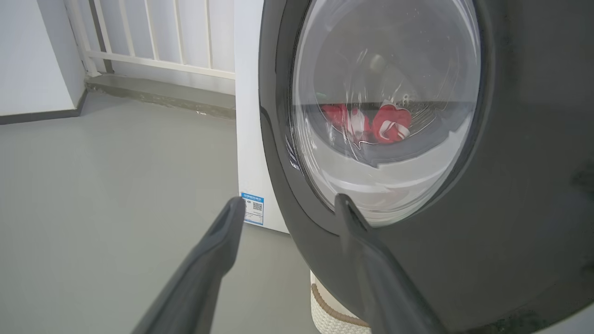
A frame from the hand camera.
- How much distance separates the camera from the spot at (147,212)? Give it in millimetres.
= 659
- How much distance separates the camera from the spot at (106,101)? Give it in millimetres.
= 1280
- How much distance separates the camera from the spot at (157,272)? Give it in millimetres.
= 513
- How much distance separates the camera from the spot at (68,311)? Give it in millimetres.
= 413
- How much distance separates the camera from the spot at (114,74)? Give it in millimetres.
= 1276
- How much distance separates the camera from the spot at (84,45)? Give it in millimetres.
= 1108
